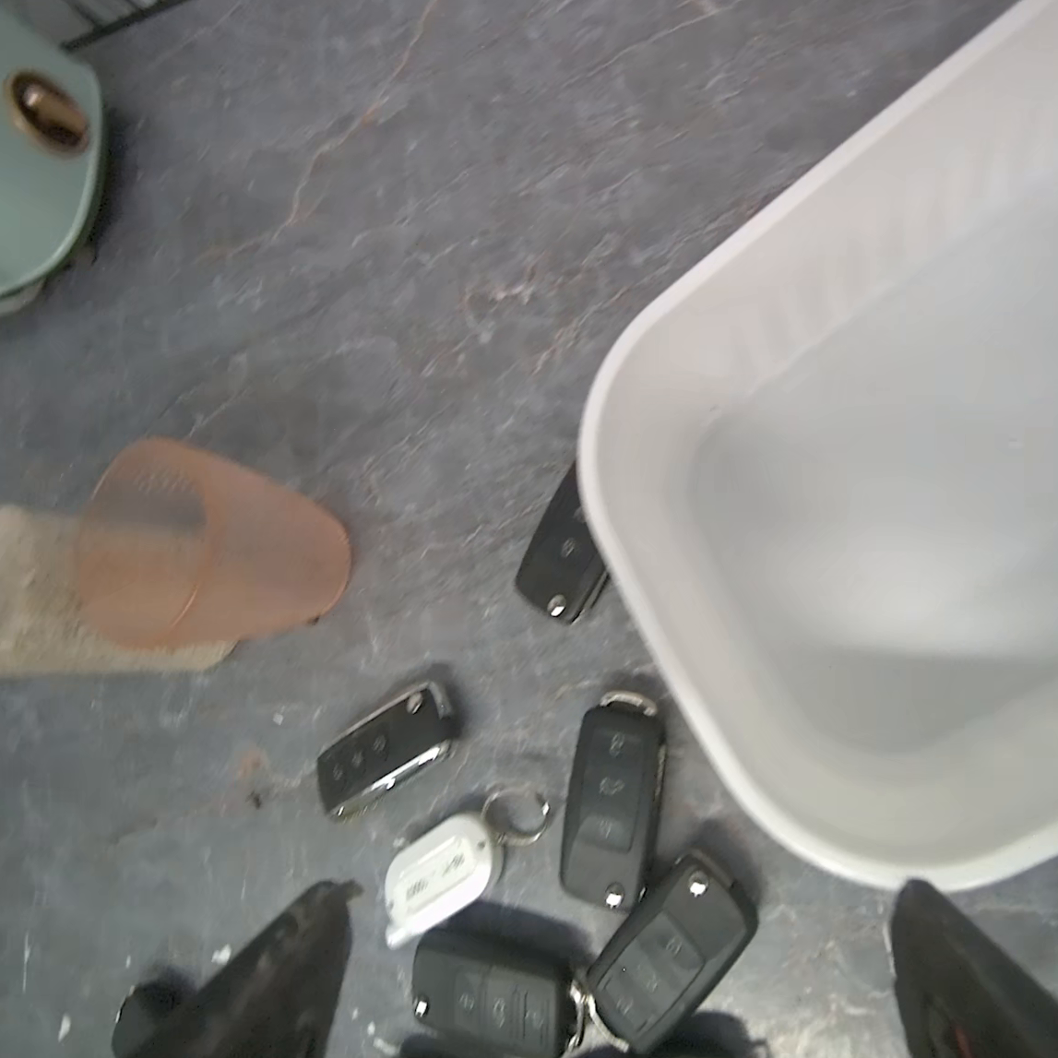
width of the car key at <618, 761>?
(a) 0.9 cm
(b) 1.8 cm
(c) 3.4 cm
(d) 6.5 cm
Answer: c
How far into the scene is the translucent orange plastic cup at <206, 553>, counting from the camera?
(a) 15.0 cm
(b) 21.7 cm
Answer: b
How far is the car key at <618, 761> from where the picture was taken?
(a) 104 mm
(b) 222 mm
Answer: b
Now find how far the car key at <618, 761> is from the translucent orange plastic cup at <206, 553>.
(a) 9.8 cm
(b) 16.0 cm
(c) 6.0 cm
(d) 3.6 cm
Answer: b
